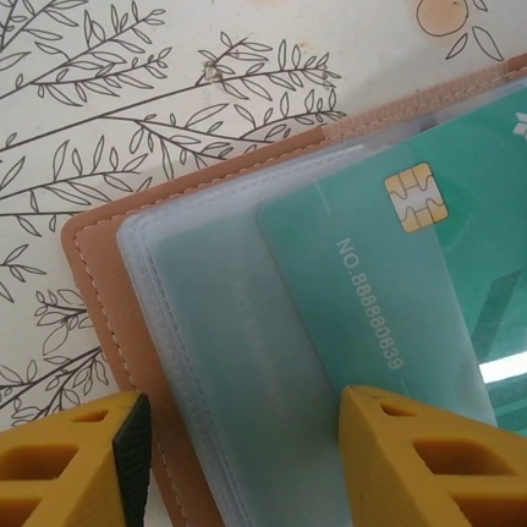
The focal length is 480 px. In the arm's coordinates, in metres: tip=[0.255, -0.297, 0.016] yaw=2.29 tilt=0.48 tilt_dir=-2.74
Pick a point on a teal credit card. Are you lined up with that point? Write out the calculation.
Teal credit card: at (435, 270)
Spot straight below the gripper: (244, 413)
Gap right in the picture ≈ 0.036 m
Gap up in the picture ≈ 0.027 m
Picture right, in the arm's axes = (cos(yaw), sin(yaw)) = (cos(2.29), sin(2.29)) = (-0.659, 0.752)
Picture up, in the arm's axes = (-sin(yaw), cos(yaw)) = (-0.752, -0.659)
Move = gap right × picture right + gap up × picture up = 0.036 × (-0.659, 0.752) + 0.027 × (-0.752, -0.659) = (-0.044, 0.009) m
Target = tip + move = (0.255, -0.297) + (-0.044, 0.009) = (0.211, -0.288) m
Length of the move = √((-0.044)² + 0.009²) = 0.045 m
Lined up (within 0.02 m)? 0.045 ≥ 0.02, so no
